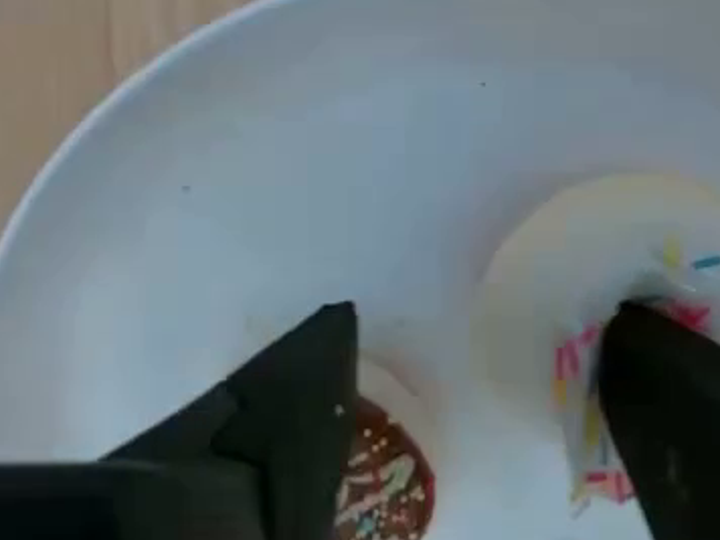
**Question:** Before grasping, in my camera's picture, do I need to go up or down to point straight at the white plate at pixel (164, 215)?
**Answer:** Up, in the camera frame.

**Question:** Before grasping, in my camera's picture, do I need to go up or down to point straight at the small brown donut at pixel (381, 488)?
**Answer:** Down, in the camera frame.

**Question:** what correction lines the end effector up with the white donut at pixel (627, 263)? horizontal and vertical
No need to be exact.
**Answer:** 1 inch right and 0 inches up.

